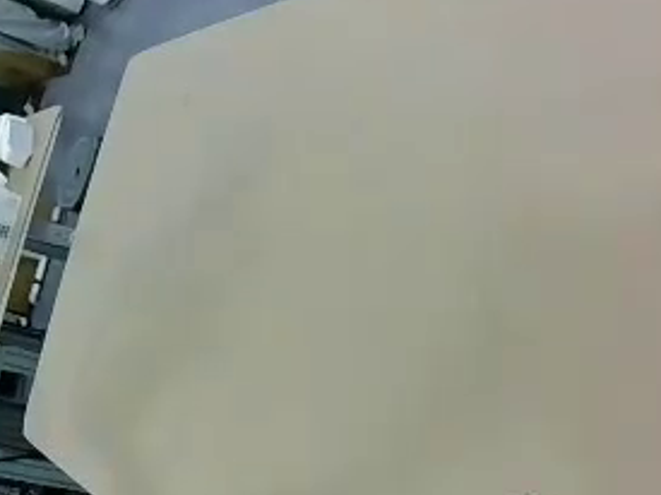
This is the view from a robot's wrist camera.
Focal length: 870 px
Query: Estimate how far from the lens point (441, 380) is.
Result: Maybe 597 millimeters.
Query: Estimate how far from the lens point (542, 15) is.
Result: 623 millimeters or so.
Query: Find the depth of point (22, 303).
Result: Roughly 2143 millimeters.
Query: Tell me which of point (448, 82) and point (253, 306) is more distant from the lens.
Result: Point (253, 306) is the farther one.
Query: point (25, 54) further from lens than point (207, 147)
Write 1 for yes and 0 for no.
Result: 1
